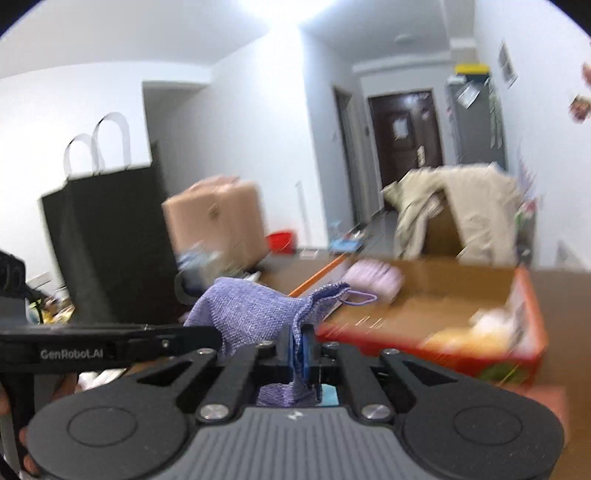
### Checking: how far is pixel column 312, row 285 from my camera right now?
0.43m.

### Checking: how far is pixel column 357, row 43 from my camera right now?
2.77m.

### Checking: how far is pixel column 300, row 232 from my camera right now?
3.15m.

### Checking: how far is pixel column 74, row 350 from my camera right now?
0.09m.

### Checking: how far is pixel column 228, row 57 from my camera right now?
2.66m.

